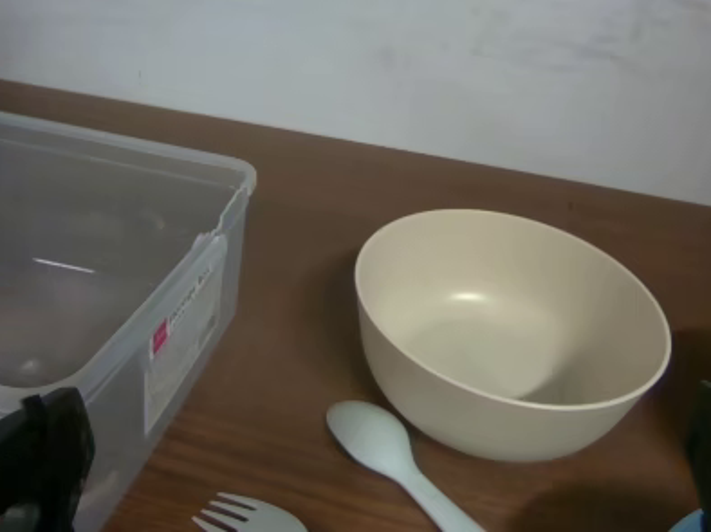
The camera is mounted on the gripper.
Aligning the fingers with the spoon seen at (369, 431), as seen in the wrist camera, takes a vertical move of 154 millimeters down.
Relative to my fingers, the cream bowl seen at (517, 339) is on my right.
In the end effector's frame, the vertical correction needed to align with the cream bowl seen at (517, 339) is 164 millimeters down.
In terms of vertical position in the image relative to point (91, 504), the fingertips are further up.
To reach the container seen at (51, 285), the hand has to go left.
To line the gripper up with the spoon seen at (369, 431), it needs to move 3 millimeters left.
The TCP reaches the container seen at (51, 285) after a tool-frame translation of 205 millimeters left, 128 millimeters down and 240 millimeters forward.
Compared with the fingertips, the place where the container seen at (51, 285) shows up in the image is higher.
